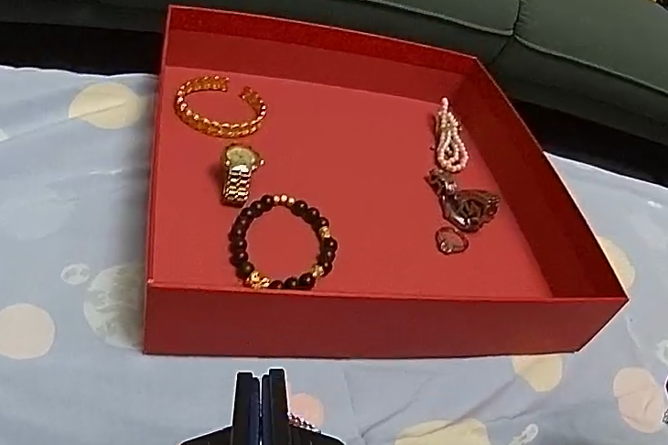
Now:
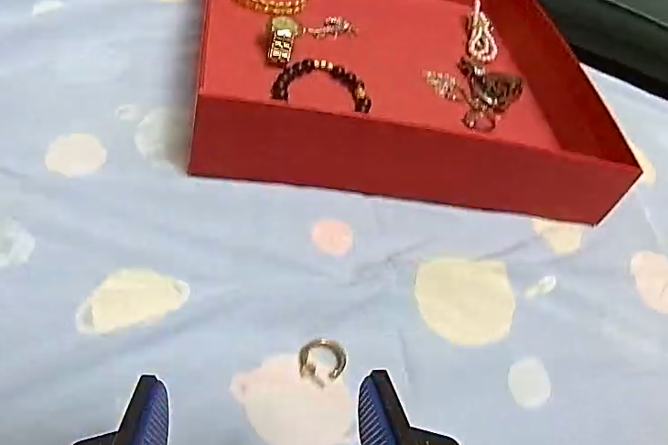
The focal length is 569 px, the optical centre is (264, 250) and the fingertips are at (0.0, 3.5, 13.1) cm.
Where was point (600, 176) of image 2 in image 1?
[584, 309]
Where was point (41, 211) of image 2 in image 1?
out of view
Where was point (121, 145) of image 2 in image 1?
[70, 317]
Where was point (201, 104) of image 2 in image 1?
[153, 292]
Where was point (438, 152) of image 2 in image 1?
[413, 316]
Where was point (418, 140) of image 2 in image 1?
[392, 308]
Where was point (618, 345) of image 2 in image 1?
out of view
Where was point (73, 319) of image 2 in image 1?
out of view
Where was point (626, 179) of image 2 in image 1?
[611, 308]
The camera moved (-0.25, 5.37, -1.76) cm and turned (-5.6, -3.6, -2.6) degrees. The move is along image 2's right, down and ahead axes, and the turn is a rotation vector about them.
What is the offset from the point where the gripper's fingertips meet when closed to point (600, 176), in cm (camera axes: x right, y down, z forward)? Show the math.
In image 1: (584, 309)
Lens distortion: too large to triangulate
Estimated depth ≈ 26.2 cm
Right of the camera ≈ 17.8 cm
Down from the camera ≈ -4.0 cm
Offset = (right, down, depth) - fingertips = (17.8, -4.0, 26.2) - (0.0, 3.5, 13.1) = (17.8, -7.5, 13.1) cm
Between the fingers? no
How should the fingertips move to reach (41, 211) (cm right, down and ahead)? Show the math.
In image 1: out of view, so can't triangulate
Estimated depth ≈ 23.7 cm
Right of the camera ≈ -9.9 cm
Down from the camera ≈ -1.7 cm
Offset = (right, down, depth) - fingertips = (-9.9, -1.7, 23.7) - (0.0, 3.5, 13.1) = (-9.9, -5.2, 10.6) cm
Between the fingers? no
